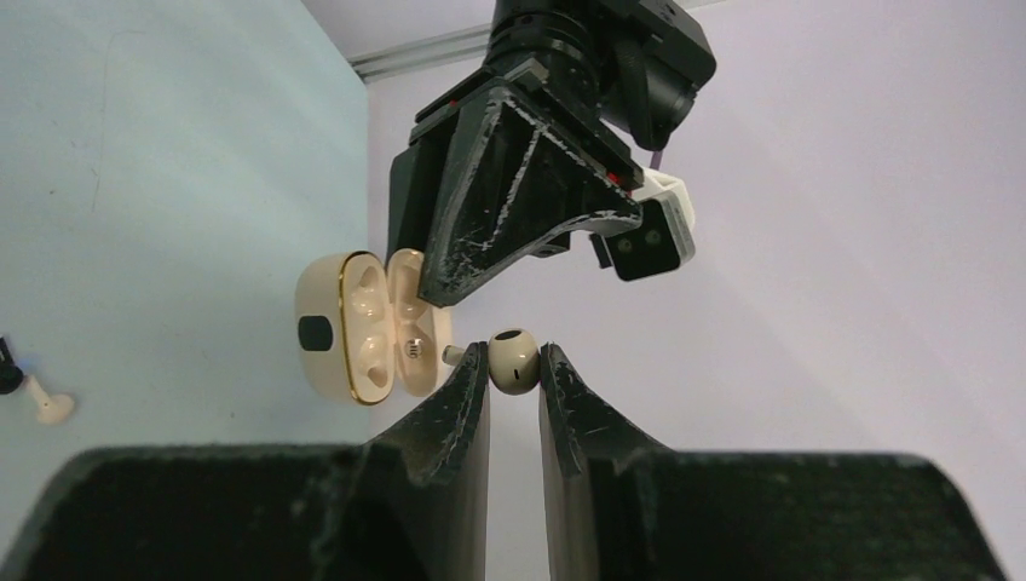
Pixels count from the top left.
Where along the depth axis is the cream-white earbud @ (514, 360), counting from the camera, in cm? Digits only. 13.8
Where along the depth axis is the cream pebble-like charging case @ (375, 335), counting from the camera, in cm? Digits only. 17.8
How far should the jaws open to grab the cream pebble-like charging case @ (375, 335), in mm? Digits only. 52
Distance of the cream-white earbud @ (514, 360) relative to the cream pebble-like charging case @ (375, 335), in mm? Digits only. 62
